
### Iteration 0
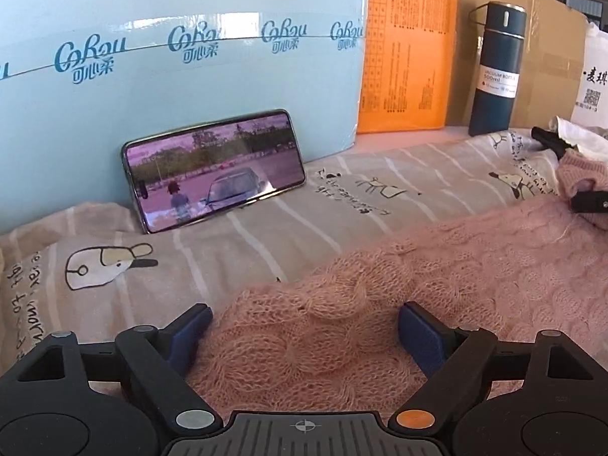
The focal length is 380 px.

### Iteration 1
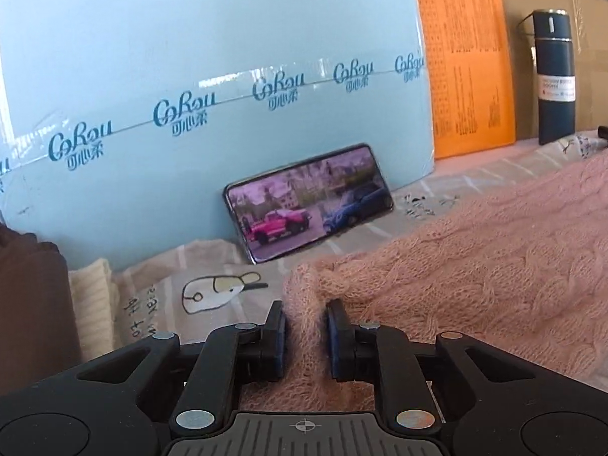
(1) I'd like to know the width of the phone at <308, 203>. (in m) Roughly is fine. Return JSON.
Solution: {"value_m": 0.08}
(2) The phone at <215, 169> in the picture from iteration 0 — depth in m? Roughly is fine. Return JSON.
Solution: {"value_m": 0.30}
